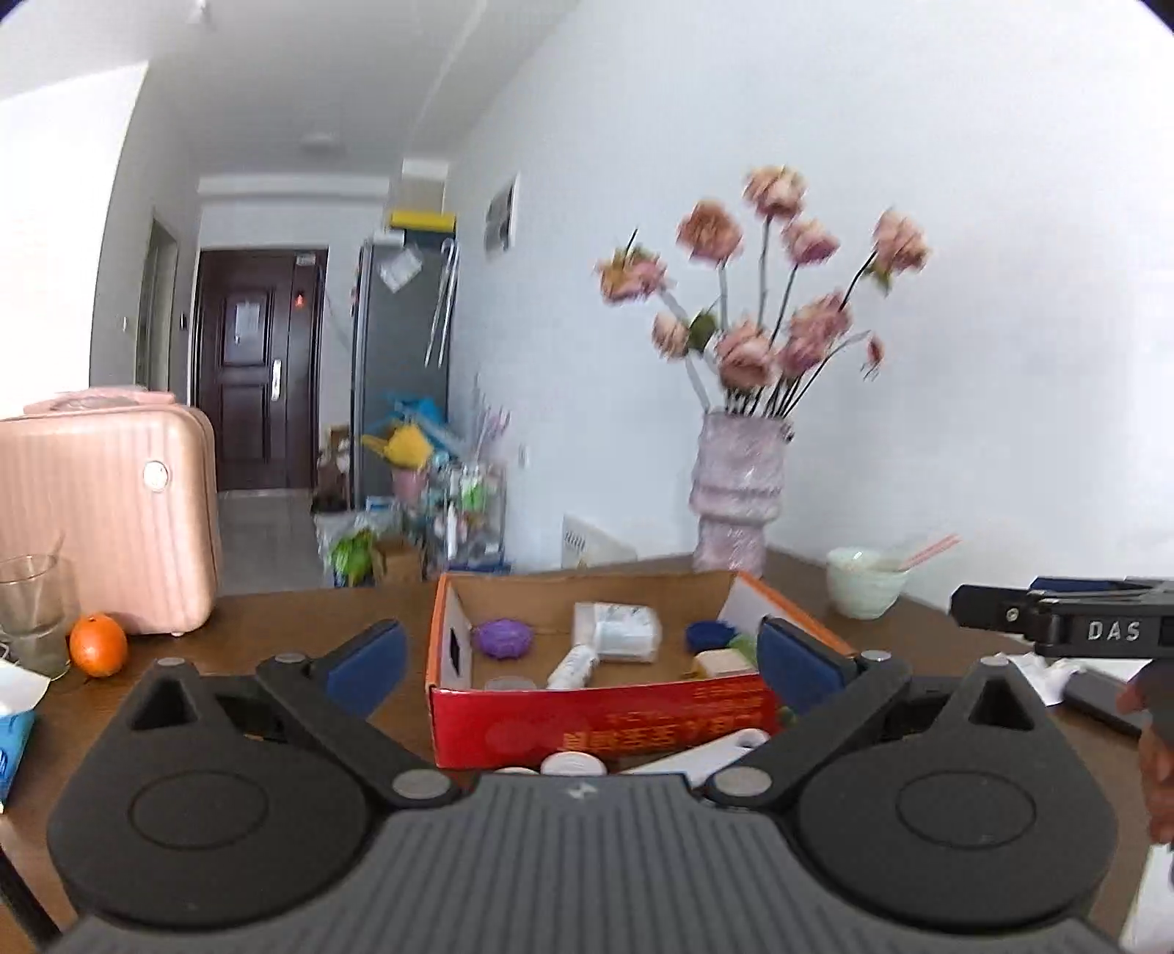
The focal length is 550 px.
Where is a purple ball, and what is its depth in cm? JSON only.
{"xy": [501, 637], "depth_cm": 51.5}
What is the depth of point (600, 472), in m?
1.580
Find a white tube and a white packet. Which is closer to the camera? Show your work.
White tube: pixel (573, 666), depth ≈ 45.4 cm
White packet: pixel (615, 632), depth ≈ 50.5 cm
Depths: 45.4 < 50.5
Closer to the camera: white tube
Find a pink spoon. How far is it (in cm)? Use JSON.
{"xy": [933, 550], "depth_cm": 59.9}
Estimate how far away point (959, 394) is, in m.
0.631
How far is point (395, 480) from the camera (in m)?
2.829
